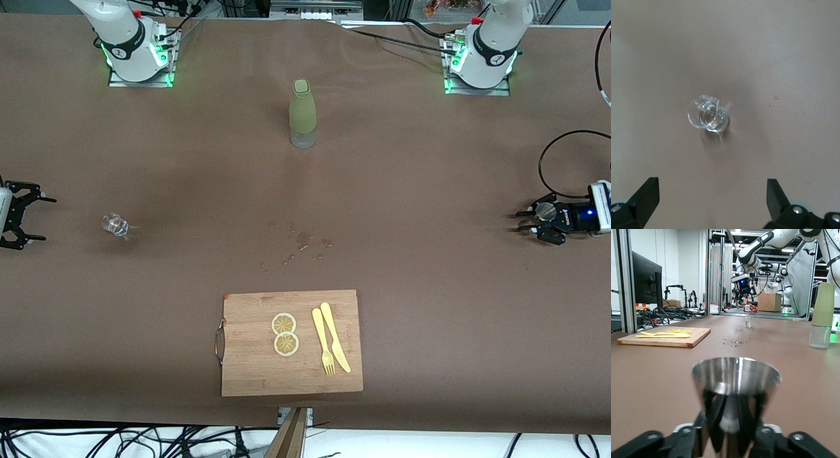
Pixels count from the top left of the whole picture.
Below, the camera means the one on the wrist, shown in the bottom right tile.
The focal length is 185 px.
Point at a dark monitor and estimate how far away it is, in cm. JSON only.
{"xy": [646, 276], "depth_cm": 130.5}
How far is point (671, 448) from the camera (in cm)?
9.7
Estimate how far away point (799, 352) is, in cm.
60.1
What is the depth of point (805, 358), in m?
0.538
